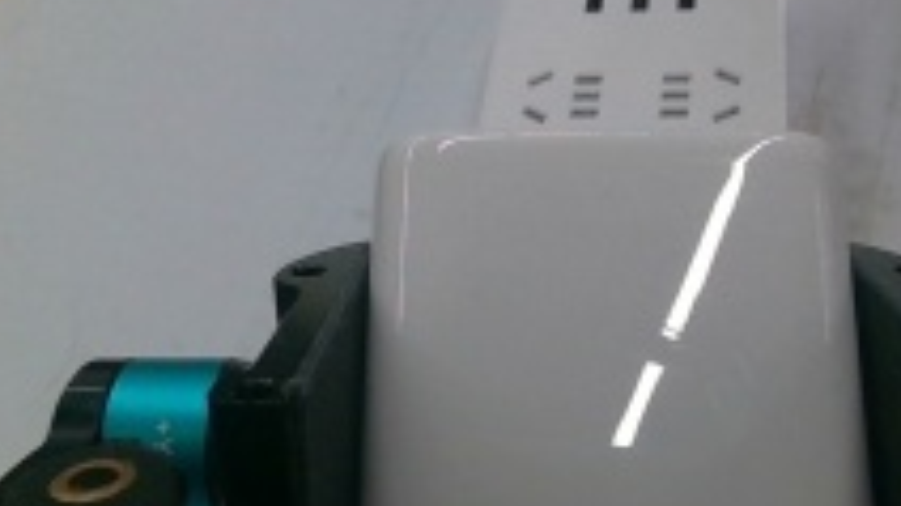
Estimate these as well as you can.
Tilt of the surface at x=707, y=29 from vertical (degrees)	89
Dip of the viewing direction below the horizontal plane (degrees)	53
